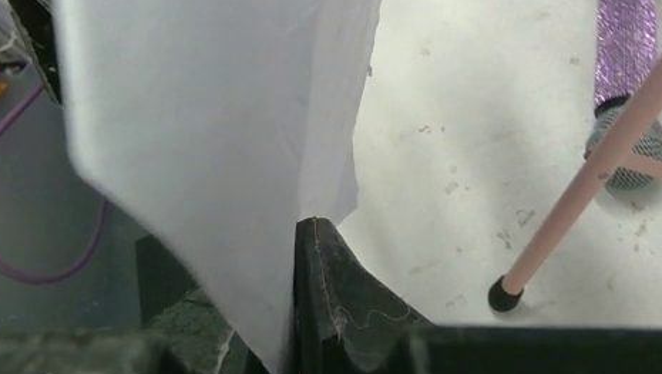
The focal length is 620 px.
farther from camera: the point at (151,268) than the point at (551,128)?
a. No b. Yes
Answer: b
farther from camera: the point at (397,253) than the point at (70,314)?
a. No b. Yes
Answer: a
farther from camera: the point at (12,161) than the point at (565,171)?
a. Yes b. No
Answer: a
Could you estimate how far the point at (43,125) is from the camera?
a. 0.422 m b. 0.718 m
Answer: b
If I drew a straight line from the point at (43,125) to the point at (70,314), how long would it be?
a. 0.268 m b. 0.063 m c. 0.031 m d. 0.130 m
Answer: a
